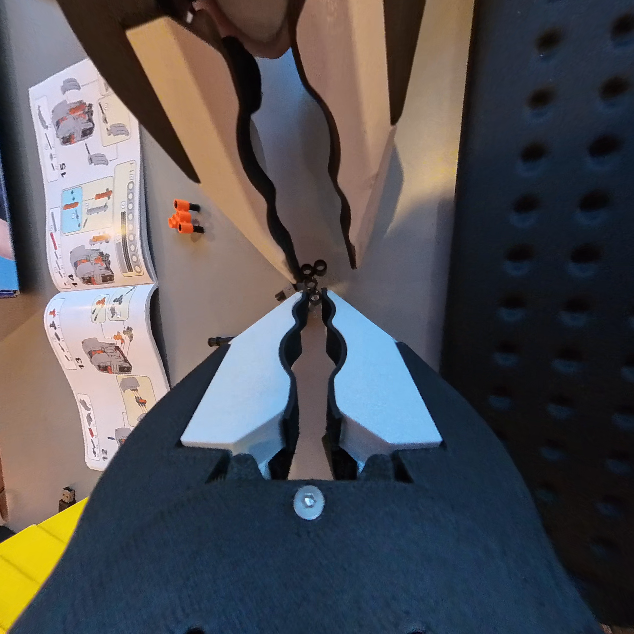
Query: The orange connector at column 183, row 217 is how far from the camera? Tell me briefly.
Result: That's 18.8 cm.
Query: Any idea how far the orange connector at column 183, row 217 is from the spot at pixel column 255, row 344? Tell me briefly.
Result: roughly 14.2 cm
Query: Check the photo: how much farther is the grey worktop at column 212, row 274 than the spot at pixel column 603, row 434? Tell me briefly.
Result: Just about 8.4 cm.
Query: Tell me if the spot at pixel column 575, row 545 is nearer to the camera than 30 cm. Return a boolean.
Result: true
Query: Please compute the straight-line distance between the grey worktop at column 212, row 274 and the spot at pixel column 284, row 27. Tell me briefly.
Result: About 14.5 cm, straight-line.
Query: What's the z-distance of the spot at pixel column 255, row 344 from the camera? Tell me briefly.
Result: Depth: 9.5 cm.
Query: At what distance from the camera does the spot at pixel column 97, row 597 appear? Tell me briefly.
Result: It's roughly 4.0 cm from the lens.
